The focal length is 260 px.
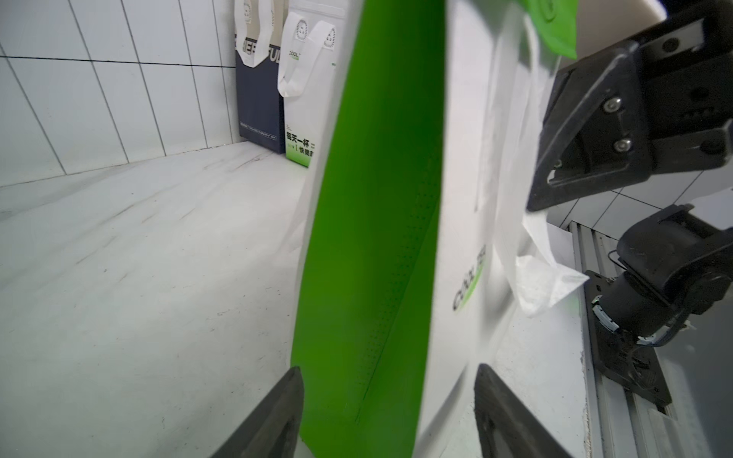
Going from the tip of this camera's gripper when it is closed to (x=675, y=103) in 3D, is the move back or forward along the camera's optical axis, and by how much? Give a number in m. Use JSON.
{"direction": "forward", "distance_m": 0.029}

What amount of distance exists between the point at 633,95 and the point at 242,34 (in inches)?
23.37

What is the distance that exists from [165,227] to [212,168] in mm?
169

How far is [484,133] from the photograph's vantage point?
6.3 centimetres

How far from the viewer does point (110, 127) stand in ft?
1.39

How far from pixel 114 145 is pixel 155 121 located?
7.5cm

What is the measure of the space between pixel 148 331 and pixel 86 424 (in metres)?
0.07

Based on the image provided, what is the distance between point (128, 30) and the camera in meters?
0.40

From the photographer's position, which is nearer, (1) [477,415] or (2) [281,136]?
(1) [477,415]

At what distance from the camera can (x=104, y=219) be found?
31.2 cm

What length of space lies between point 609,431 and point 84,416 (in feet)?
1.39

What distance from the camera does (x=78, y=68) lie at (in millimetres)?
372

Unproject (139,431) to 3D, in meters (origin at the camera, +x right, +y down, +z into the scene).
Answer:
(-0.162, 0.127, 0.173)

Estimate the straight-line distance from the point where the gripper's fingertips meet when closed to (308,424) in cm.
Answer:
8.8

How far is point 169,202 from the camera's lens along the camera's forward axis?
362 mm

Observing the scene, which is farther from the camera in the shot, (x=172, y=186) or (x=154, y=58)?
(x=154, y=58)

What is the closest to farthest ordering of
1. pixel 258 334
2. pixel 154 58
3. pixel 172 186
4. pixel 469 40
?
pixel 469 40 < pixel 258 334 < pixel 172 186 < pixel 154 58

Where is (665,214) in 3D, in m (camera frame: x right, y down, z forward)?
(0.326, -0.018, 0.293)

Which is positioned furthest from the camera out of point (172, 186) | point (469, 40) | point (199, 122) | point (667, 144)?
point (199, 122)

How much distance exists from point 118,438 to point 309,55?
1.629ft

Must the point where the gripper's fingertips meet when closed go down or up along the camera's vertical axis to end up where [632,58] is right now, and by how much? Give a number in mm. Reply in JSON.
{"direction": "up", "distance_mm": 126}

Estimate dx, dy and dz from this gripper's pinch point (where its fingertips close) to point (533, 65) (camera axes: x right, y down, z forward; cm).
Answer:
(4.4, -9.5, -2.1)

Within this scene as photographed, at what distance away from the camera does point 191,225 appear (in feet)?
1.10

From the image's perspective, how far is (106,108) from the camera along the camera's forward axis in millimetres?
411

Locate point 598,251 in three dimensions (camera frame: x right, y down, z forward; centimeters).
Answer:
(42.7, 3.8, 50.1)

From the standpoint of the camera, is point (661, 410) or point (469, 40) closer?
point (469, 40)

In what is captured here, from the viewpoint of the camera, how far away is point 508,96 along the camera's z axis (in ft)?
0.22
